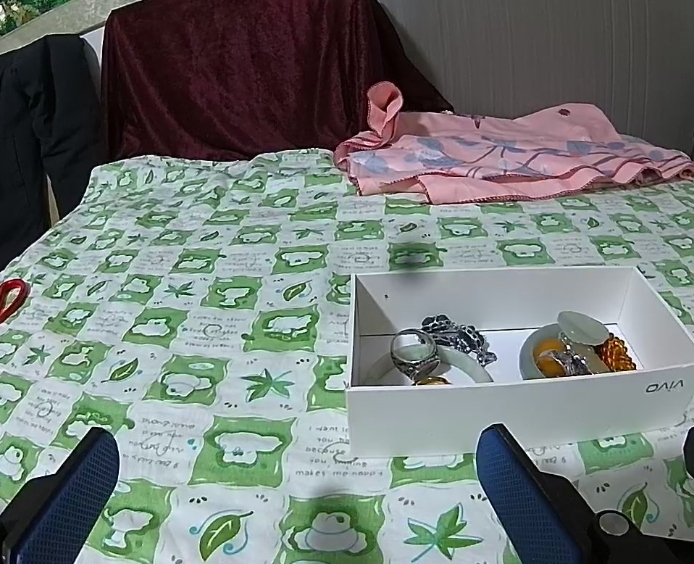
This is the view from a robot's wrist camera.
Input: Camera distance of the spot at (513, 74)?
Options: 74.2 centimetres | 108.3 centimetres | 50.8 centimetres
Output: 74.2 centimetres
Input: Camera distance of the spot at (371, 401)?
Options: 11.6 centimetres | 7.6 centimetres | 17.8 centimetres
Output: 17.8 centimetres
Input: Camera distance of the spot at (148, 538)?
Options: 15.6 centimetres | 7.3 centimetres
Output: 15.6 centimetres
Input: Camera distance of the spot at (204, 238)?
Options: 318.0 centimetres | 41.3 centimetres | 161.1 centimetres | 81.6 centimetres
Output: 41.3 centimetres
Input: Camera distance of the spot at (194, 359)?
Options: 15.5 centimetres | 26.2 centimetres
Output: 26.2 centimetres
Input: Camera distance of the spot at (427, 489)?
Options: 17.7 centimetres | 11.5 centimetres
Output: 17.7 centimetres
